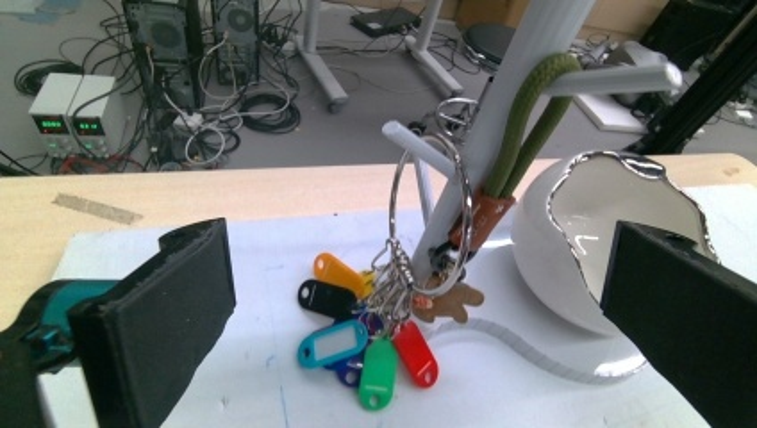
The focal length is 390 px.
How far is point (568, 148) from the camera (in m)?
1.759
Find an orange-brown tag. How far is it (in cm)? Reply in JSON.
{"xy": [490, 207], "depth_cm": 17.9}
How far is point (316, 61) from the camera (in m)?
1.652
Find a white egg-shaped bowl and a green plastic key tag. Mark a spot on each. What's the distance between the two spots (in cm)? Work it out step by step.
White egg-shaped bowl: pixel (602, 188), depth ≈ 31.0 cm
Green plastic key tag: pixel (379, 362), depth ≈ 24.5 cm
Offset across the image ≈ 21.3 cm
Depth offset = 31.0 - 24.5 = 6.5 cm
Straight-line distance = √(offset across the image² + depth offset²) = √(21.3² + 6.5²) = 22.3 cm
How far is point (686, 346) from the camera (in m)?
0.072
